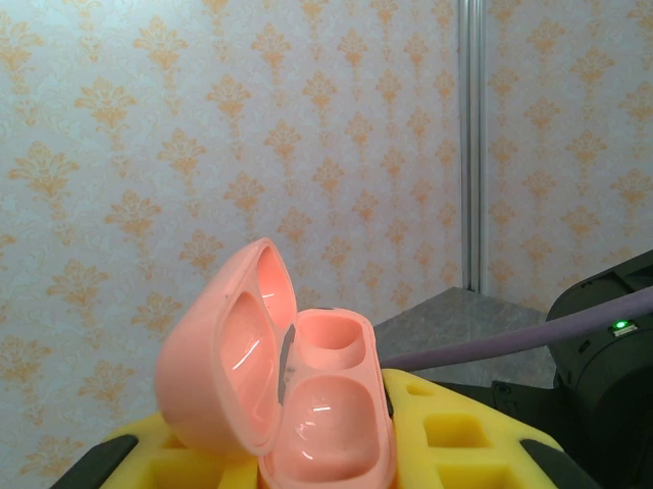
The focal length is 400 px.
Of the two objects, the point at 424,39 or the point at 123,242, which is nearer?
the point at 123,242

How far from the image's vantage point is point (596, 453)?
143mm

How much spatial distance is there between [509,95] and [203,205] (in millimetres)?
580

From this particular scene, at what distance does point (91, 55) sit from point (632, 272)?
0.489 meters

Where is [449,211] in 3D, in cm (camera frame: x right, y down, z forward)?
(25.9, -6.9, 81.2)

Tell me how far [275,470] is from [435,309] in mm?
747

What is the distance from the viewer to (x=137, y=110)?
44.6cm

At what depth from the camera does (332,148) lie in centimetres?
61.3

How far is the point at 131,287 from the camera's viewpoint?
47.1 centimetres

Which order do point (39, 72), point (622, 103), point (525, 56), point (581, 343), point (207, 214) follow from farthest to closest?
1. point (525, 56)
2. point (622, 103)
3. point (207, 214)
4. point (39, 72)
5. point (581, 343)

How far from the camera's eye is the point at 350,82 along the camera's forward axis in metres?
0.614

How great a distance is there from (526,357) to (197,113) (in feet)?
1.863

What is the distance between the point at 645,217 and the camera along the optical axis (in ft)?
1.998

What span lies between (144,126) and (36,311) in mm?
230

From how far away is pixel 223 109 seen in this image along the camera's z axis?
505 millimetres

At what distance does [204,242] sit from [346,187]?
24.5 cm

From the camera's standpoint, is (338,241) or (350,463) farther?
(338,241)

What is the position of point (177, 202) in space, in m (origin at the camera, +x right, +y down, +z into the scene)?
(-0.176, -0.053, 0.488)

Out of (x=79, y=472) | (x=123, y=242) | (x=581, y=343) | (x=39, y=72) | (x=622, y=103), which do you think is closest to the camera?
(x=79, y=472)

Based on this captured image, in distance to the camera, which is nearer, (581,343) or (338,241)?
(581,343)

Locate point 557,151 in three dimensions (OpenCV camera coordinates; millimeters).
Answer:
(405, -162, 683)

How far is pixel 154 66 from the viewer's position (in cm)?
44.9

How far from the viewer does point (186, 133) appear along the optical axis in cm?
48.2
